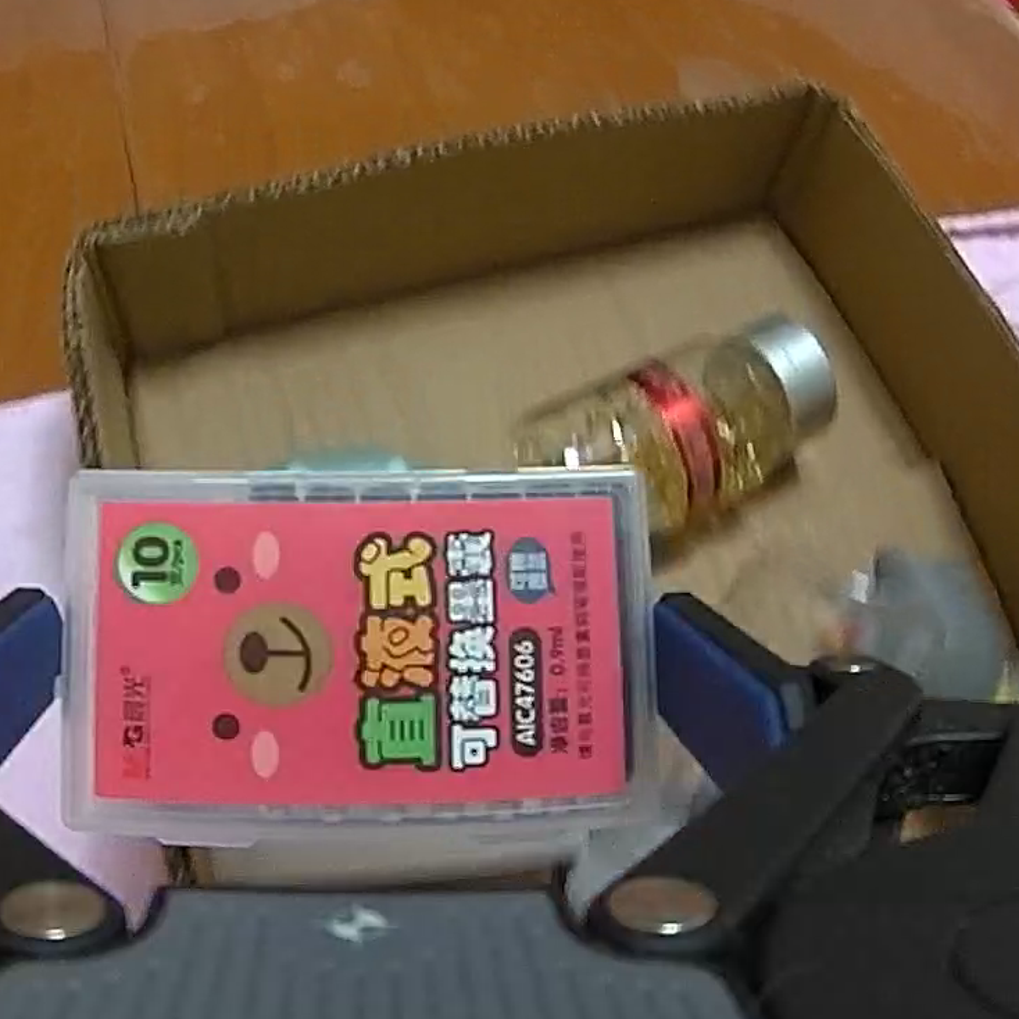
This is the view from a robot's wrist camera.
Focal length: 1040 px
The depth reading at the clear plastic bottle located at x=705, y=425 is 0.261 metres.
